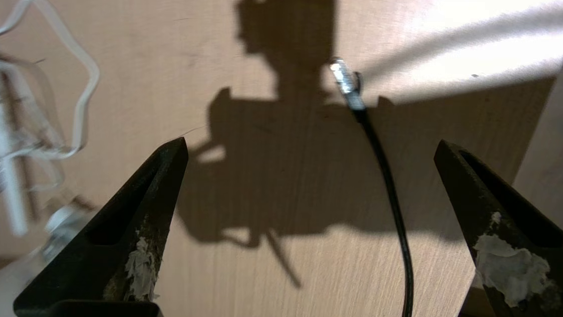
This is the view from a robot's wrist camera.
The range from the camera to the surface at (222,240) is 30.0 centimeters.
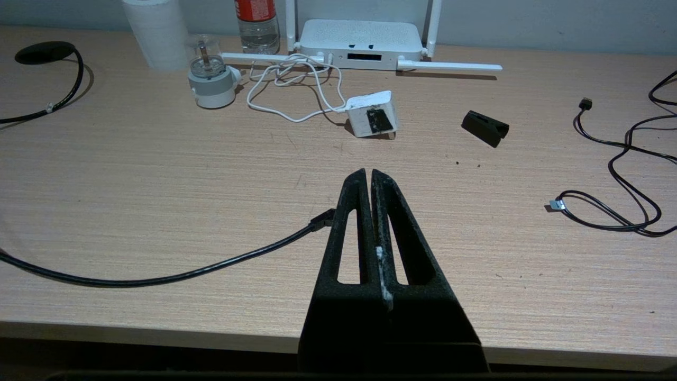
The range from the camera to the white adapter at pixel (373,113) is 45.3 centimeters.
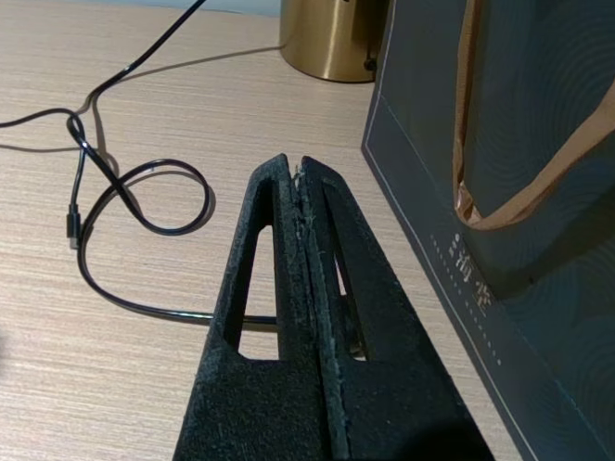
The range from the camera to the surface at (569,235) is 25.0 centimeters.
